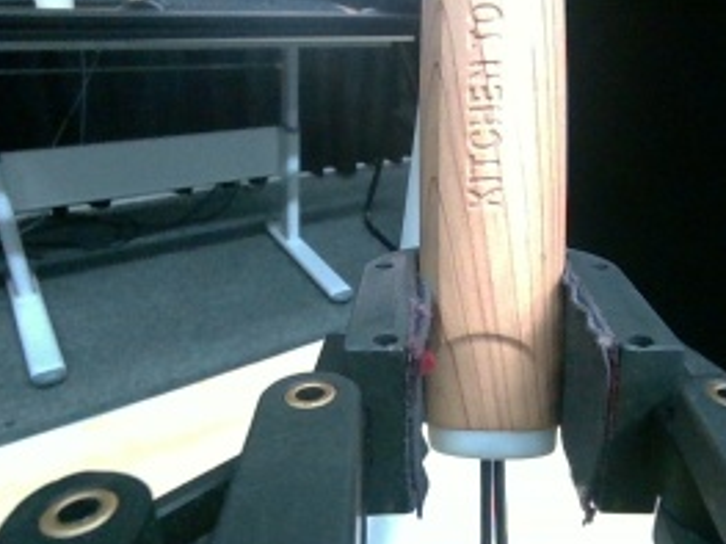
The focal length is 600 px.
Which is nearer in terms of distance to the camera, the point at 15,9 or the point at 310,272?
the point at 15,9

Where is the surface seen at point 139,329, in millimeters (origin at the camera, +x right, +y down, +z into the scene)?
(-545, 144, 1544)

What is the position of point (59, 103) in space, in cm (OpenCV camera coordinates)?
(-79.4, -44.4, 168.2)

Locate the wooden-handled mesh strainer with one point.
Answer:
(489, 200)

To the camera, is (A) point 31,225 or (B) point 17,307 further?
(A) point 31,225

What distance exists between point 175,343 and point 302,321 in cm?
31.3

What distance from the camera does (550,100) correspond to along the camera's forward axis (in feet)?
0.319

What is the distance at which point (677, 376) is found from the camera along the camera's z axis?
71mm

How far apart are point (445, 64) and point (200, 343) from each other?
1.475m

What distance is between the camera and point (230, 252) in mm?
1891

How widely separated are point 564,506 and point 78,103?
1681 millimetres

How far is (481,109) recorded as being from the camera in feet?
0.320

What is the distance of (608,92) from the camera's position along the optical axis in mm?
1282

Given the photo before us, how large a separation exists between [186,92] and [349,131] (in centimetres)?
68.2

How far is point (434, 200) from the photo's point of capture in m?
0.100

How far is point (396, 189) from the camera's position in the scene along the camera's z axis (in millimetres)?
2351

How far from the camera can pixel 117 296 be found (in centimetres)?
166.3

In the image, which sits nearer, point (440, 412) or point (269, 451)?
point (269, 451)
